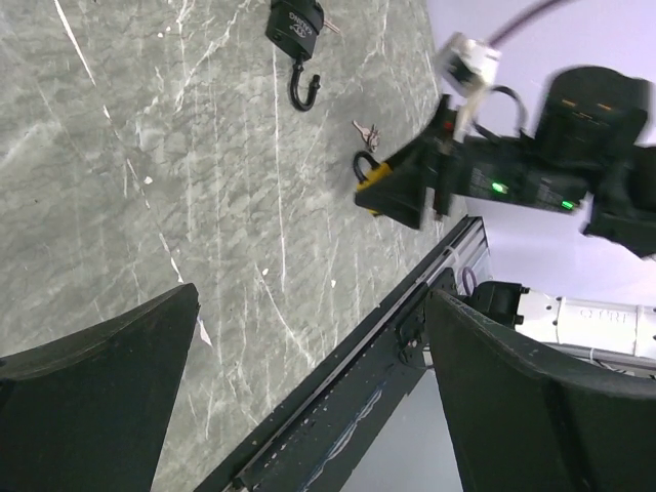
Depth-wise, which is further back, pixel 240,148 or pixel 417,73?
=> Pixel 417,73.
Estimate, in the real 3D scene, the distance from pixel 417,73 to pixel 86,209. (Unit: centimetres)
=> 55.0 cm.
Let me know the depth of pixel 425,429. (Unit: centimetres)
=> 64.5 cm.
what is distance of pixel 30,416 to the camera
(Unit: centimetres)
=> 6.6 cm.
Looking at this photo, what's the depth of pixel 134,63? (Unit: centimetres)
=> 31.1 cm.
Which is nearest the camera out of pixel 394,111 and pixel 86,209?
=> Pixel 86,209.
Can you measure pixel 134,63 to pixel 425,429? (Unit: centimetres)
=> 63.3 cm.
